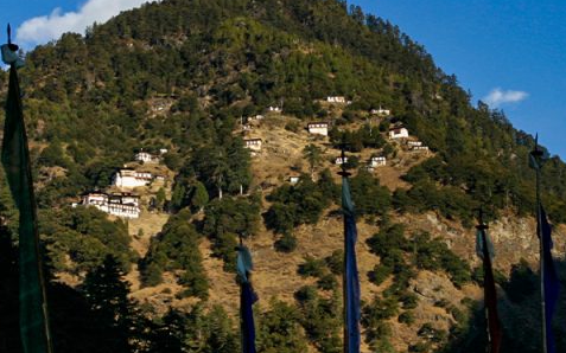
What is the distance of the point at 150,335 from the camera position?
50161mm

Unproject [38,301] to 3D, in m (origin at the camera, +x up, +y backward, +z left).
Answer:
(-1.21, -10.16, 2.37)

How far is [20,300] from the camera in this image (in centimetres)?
1010

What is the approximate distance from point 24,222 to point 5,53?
1.69m

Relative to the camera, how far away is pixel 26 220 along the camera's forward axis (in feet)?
34.6

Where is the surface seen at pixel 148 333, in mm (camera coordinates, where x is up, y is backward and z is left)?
(-7747, -51598, 6602)

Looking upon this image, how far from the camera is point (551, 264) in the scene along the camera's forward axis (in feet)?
57.6

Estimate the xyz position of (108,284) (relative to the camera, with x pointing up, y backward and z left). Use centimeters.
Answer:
(-531, -5125, 853)

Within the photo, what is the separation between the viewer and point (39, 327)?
10.2 meters

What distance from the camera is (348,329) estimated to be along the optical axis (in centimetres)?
1506

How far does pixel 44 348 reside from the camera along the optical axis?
10169 mm

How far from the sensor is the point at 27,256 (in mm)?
10341

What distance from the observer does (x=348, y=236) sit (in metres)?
15.9
